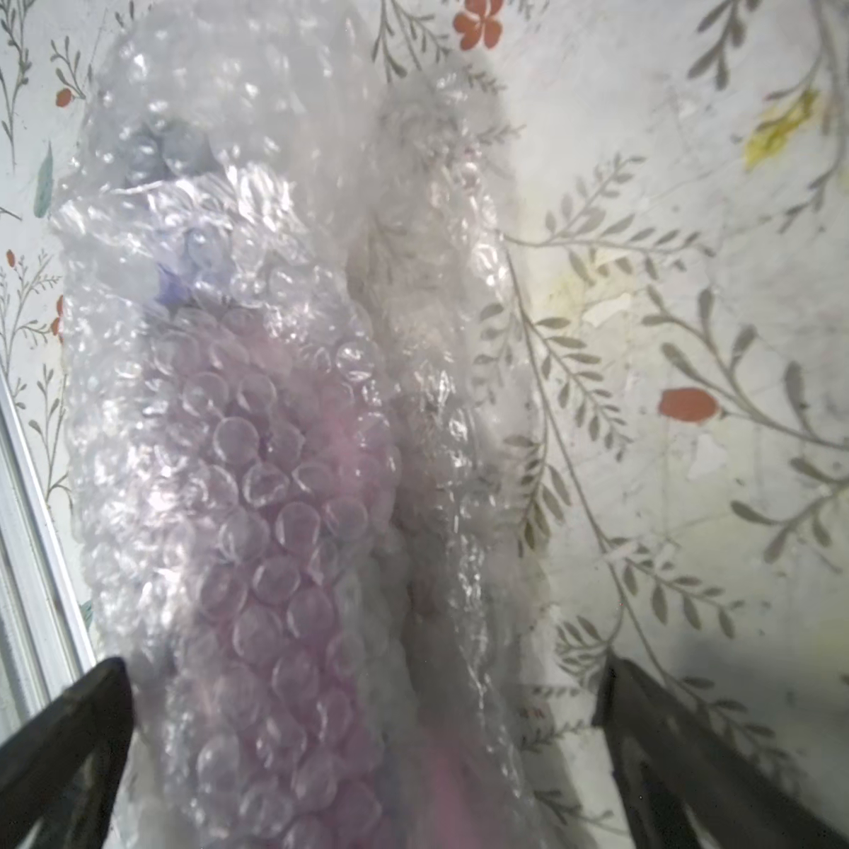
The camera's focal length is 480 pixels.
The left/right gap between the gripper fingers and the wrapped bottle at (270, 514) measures 2.1cm to the left.
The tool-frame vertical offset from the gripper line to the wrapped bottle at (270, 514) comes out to 2.9cm up.
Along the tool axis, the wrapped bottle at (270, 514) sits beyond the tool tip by 1.4cm.
